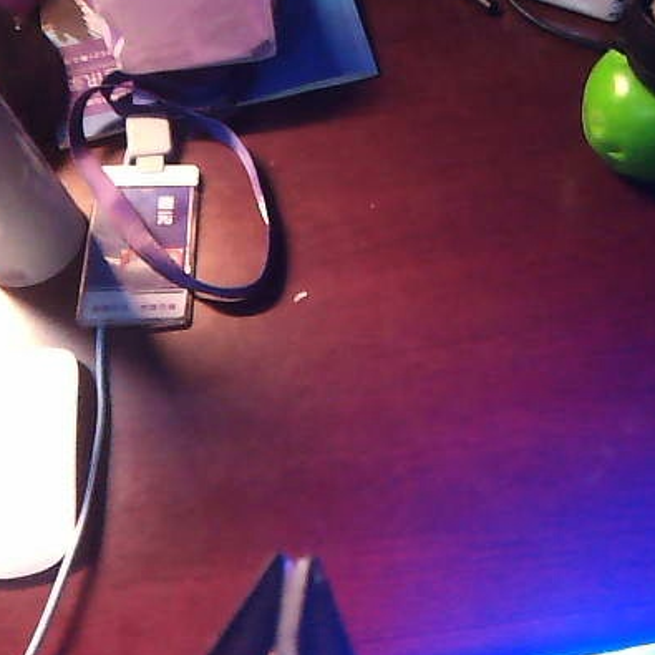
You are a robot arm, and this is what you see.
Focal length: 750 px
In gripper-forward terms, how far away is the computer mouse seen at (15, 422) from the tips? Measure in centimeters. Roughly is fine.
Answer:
Roughly 23 cm
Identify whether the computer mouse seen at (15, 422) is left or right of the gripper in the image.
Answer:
Left
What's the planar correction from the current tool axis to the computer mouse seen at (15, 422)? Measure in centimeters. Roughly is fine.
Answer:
17 cm to the left / 17 cm down
